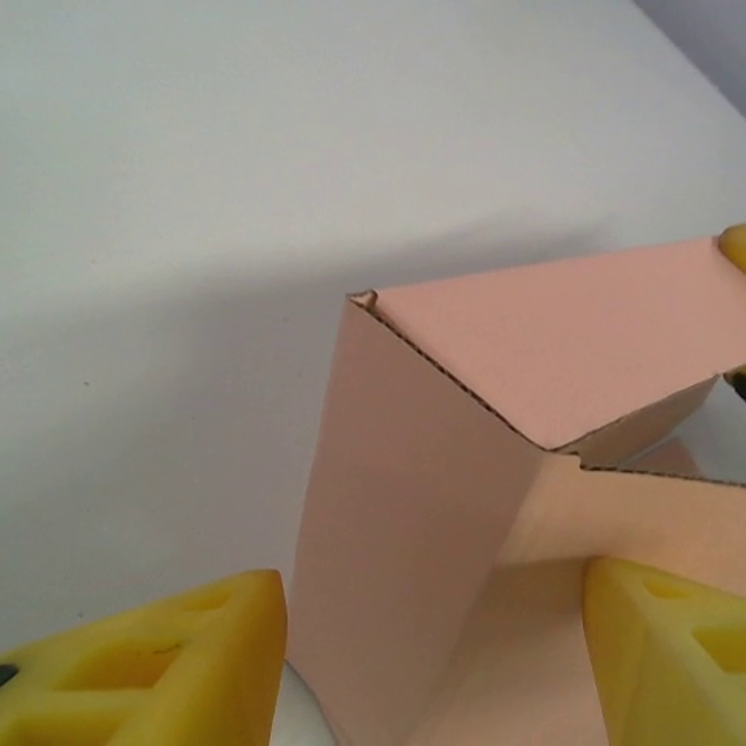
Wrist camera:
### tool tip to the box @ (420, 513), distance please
0.014 m

